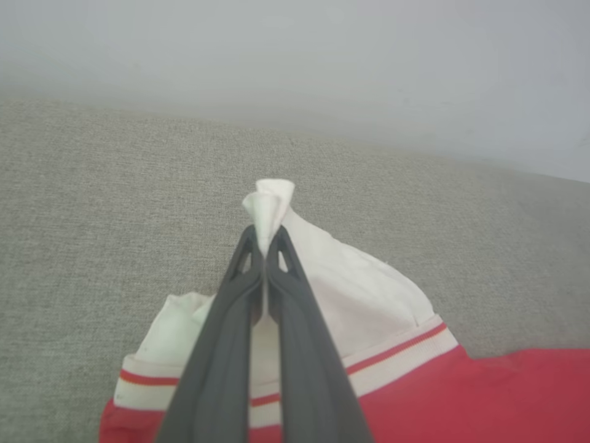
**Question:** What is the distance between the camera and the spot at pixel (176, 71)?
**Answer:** ~388 millimeters

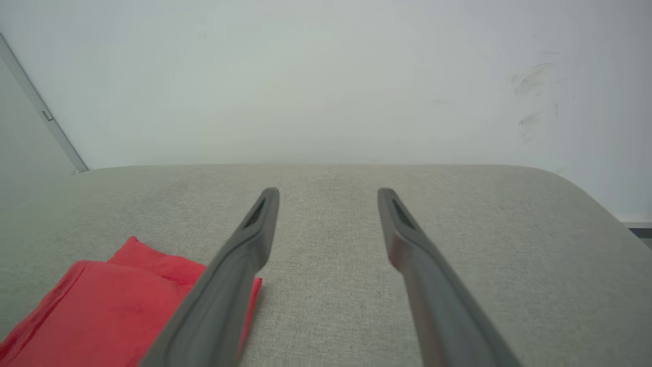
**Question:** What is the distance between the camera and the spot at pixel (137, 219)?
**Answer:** ~379 millimeters

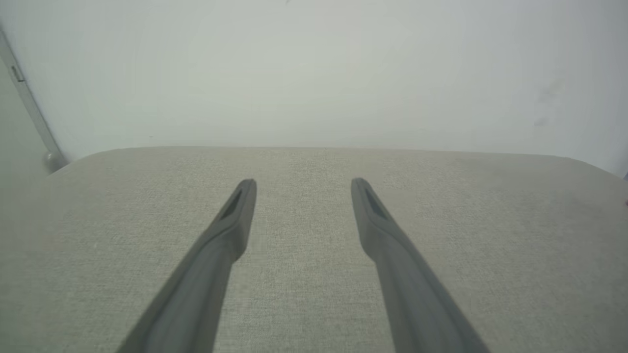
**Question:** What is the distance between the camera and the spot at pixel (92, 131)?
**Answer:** ~638 millimeters

